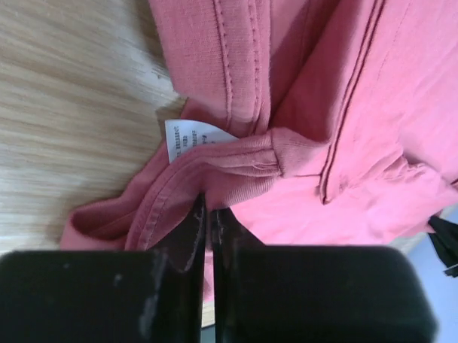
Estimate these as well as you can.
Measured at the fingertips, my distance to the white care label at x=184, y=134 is 4 cm.
